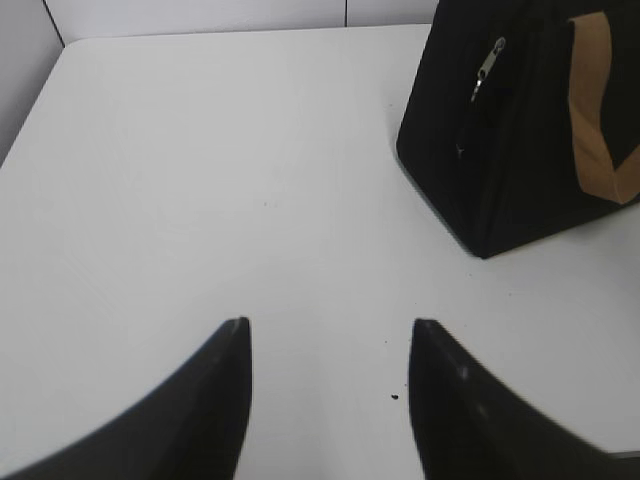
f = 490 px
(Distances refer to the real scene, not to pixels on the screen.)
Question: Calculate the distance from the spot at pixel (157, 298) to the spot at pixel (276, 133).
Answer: 21.6 cm

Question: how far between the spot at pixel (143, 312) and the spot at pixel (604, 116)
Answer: 34.4 cm

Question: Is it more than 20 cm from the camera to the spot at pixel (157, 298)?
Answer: yes

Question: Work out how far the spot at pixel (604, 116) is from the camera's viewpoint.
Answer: 32.4 cm

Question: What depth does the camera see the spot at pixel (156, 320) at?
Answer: 35.4 cm

